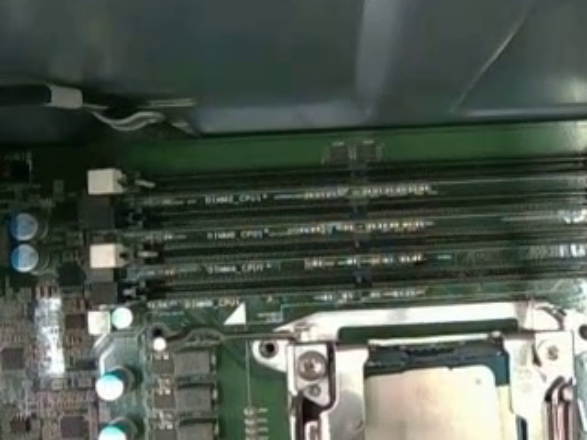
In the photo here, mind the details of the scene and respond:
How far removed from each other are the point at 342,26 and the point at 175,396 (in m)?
0.127

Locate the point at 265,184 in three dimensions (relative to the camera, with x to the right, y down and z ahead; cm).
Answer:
(-0.8, -1.0, 21.6)

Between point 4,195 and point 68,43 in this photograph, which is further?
point 4,195

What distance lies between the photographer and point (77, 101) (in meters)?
0.180

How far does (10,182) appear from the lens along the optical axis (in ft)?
0.728

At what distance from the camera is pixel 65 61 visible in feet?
0.506

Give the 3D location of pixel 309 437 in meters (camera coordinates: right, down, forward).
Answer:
(0.004, 0.061, 0.201)

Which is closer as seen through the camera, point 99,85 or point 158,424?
point 99,85

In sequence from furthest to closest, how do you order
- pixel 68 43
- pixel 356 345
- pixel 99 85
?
pixel 356 345, pixel 99 85, pixel 68 43

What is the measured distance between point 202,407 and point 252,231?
0.173 feet

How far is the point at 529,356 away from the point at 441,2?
0.400ft

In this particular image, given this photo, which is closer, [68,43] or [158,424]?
[68,43]

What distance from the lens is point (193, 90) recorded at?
0.181m

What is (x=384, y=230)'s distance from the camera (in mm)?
213

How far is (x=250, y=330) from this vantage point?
0.216m

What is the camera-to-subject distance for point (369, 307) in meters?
0.213

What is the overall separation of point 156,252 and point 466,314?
0.093 m

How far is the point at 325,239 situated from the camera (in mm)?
214

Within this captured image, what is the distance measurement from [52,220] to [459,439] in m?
0.135

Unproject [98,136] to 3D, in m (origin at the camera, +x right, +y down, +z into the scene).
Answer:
(-0.056, -0.024, 0.214)

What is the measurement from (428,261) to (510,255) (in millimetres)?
25

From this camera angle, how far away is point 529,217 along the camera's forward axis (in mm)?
210

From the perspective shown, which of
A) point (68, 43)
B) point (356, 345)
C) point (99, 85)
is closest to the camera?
point (68, 43)
